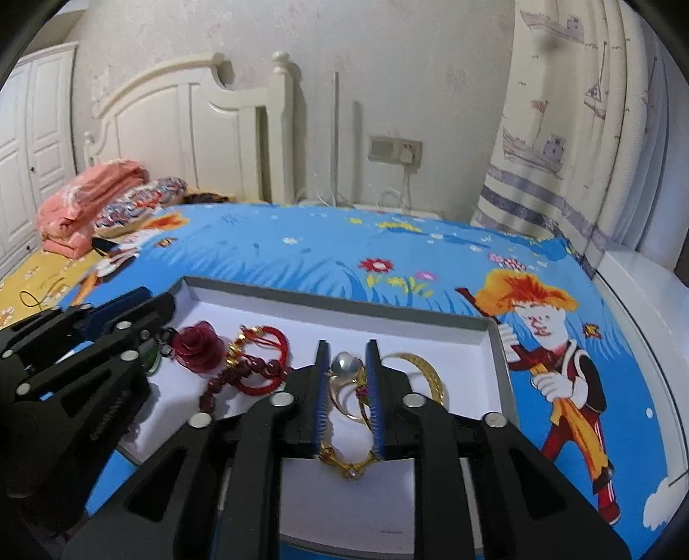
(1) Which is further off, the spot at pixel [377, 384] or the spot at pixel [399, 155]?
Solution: the spot at pixel [399, 155]
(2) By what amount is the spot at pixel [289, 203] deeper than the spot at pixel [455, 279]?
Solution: 0.633 m
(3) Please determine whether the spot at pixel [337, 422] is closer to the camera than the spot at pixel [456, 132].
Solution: yes
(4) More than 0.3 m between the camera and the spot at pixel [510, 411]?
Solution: no
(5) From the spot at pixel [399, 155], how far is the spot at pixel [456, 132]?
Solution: 0.209 m
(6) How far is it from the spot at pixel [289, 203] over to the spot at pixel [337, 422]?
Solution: 0.886 m
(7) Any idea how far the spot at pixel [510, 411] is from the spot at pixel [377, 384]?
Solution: 0.113 m
